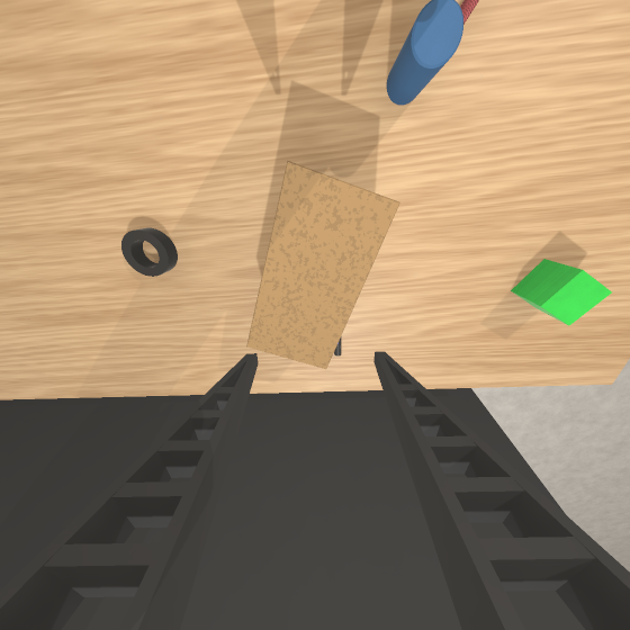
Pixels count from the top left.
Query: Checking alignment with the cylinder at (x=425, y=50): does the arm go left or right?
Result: The answer is right.
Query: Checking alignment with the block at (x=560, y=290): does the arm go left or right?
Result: The answer is right.
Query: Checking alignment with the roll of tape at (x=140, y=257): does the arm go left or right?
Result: The answer is left.
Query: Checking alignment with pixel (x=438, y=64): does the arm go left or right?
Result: The answer is right.
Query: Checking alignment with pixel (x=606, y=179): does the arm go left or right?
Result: The answer is right.
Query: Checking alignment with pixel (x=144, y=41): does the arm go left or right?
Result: The answer is left.
